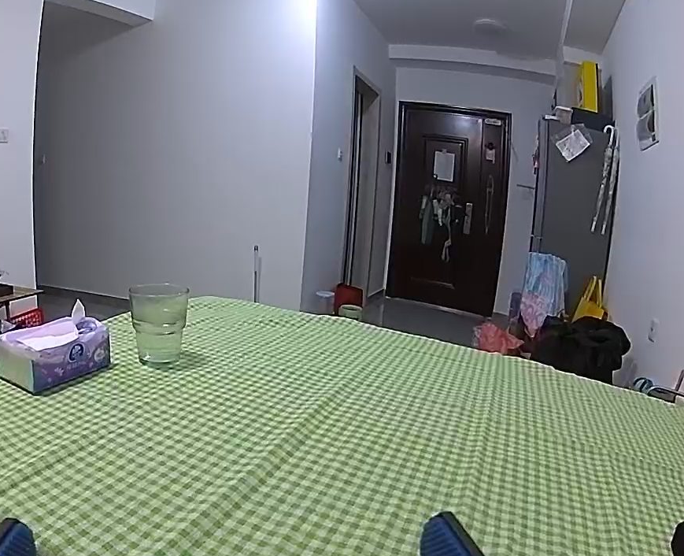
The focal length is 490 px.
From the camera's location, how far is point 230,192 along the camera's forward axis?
3282 millimetres

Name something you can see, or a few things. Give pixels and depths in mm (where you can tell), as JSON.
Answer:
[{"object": "glass", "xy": [157, 327]}, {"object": "green checked cloth", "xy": [308, 471], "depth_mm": 427}, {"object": "purple tissue box", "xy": [53, 356], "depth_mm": 516}]

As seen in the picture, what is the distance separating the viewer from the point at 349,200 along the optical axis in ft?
12.98

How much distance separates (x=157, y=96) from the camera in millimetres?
3369

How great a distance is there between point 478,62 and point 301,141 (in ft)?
8.41

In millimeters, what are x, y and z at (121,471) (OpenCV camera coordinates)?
(-195, 171, 375)

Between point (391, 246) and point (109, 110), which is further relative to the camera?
point (391, 246)

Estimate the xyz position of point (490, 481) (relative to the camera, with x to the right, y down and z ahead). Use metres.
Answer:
(0.162, 0.196, 0.452)

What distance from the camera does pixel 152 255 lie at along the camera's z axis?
3527 mm

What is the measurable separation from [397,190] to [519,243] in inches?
55.09

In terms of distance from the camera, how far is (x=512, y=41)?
3967mm

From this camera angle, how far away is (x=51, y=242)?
12.653 feet

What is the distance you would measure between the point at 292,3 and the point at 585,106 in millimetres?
2120

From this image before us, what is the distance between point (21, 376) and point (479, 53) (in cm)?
501.0

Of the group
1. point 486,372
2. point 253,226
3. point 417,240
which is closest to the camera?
point 486,372

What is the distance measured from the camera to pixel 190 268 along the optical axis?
11.284 feet

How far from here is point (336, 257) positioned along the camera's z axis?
379.5 centimetres

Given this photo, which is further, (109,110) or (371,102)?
(371,102)
